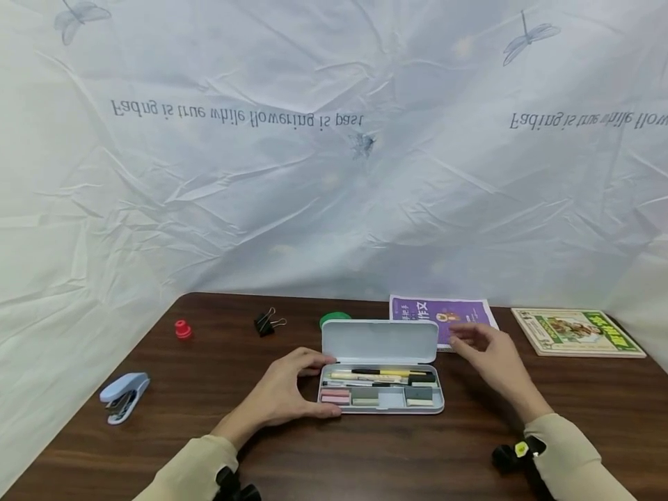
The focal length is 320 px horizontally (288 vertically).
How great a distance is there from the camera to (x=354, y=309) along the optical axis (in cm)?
78.5

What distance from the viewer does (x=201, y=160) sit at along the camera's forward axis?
0.564m

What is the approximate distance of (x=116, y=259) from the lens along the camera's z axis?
24.01 inches

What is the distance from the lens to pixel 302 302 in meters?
0.792

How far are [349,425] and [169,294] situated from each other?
1.641 feet

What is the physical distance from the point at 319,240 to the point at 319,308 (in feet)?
0.692

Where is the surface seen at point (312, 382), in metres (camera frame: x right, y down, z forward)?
(-0.036, 0.248, 0.554)

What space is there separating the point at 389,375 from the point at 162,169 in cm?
55.5

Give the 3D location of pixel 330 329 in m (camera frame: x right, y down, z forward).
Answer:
(-0.006, 0.153, 0.566)

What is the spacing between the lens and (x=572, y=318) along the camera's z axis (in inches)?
26.23

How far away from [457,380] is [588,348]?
0.286 meters

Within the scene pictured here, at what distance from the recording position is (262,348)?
2.072 feet

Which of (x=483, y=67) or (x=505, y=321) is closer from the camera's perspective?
(x=483, y=67)

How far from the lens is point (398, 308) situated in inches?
27.77

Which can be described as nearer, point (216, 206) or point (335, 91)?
point (335, 91)

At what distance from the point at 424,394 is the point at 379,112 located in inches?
19.84

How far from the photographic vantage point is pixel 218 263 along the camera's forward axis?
28.13 inches

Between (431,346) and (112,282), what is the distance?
1.847ft

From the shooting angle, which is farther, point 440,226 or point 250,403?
point 440,226

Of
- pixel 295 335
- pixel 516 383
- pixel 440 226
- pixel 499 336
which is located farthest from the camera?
pixel 295 335

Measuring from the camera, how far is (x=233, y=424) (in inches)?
17.39

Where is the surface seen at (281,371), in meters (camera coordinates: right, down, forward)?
(-0.081, 0.209, 0.513)

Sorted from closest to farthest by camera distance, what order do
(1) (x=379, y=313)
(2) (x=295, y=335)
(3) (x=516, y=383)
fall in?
(3) (x=516, y=383) → (2) (x=295, y=335) → (1) (x=379, y=313)
